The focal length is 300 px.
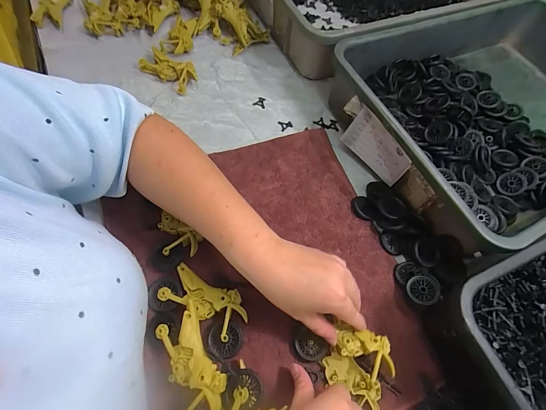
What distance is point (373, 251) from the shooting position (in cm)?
40.2

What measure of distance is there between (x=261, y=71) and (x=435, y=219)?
39.4 centimetres

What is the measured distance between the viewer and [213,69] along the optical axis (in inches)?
21.52

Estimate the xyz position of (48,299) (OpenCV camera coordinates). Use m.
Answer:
(-0.155, 0.065, 0.206)

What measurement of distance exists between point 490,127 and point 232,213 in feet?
1.575

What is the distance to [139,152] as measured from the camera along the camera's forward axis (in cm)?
30.0

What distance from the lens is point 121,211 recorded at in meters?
0.385

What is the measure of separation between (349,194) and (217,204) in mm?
226

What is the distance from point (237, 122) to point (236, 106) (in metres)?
0.035

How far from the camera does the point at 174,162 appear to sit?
299mm

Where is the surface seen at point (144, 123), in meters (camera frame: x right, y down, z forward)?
(-0.131, -0.083, 0.303)

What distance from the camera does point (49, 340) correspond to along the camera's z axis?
7.96 inches

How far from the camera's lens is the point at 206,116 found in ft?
1.606

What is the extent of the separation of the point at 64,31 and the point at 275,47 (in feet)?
1.283

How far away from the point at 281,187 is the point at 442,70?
0.379 m

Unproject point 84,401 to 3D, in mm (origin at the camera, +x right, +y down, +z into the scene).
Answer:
(-138, 143, 218)

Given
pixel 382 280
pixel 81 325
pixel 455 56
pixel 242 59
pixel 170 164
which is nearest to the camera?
pixel 81 325

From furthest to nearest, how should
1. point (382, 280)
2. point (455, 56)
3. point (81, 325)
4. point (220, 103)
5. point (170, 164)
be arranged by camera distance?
point (455, 56) → point (220, 103) → point (382, 280) → point (170, 164) → point (81, 325)

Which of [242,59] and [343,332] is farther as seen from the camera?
[242,59]

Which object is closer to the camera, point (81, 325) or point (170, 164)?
point (81, 325)

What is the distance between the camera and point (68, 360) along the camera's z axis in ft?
0.693

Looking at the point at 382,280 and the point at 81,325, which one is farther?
the point at 382,280

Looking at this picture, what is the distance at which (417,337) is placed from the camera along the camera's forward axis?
1.155ft
